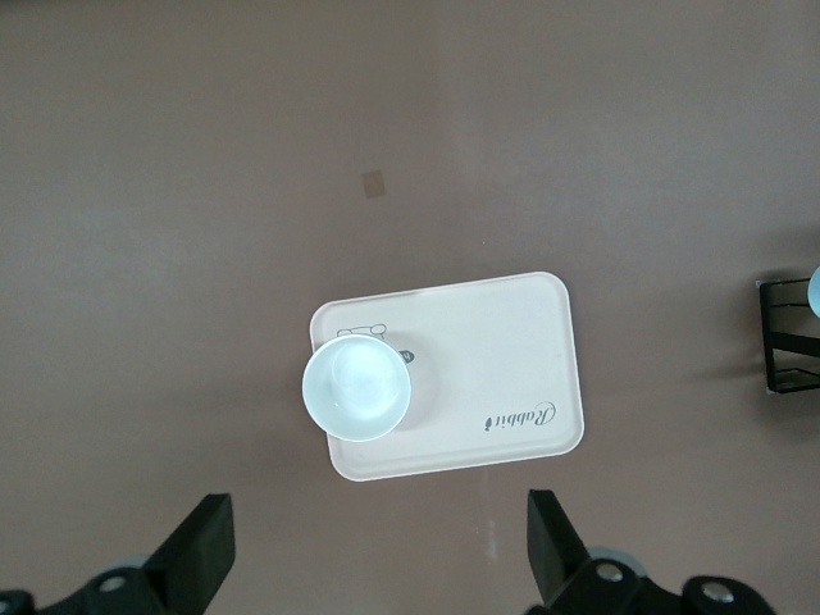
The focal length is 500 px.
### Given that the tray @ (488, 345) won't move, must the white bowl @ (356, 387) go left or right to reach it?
Right

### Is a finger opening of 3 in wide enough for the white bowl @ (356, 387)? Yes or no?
No

